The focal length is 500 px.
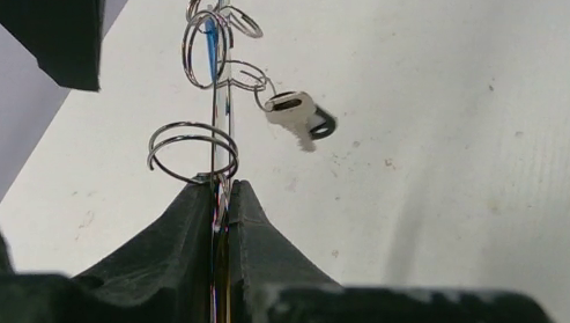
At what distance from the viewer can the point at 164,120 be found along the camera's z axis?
552 millimetres

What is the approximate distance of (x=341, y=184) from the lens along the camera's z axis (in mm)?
390

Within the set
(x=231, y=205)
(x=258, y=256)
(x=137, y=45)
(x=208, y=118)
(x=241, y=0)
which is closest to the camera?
(x=258, y=256)

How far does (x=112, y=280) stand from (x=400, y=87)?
365 millimetres

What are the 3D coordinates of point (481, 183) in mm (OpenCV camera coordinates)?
(126, 14, 337)

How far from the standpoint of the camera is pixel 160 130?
0.515 meters

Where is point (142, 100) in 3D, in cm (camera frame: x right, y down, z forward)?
(-17.5, -7.5, 59.8)

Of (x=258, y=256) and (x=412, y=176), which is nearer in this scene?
(x=258, y=256)

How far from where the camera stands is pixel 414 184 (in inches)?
14.17

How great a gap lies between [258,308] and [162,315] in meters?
0.029

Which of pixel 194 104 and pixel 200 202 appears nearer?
pixel 200 202

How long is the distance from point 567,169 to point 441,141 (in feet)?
0.262

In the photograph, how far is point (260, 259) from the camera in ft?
0.285

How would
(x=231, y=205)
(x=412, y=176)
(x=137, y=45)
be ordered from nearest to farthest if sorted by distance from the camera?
(x=231, y=205) → (x=412, y=176) → (x=137, y=45)

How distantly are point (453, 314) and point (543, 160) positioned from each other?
0.328 meters

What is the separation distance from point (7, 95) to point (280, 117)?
18.04 inches

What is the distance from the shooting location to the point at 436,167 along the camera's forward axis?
35.9cm

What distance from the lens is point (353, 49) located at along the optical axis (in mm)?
459

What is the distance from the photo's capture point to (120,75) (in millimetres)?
655

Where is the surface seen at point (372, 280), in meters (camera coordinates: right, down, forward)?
(0.057, 0.078, 0.340)

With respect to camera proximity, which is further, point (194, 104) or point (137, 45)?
point (137, 45)

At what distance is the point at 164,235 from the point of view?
98mm

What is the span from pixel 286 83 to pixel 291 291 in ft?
1.495
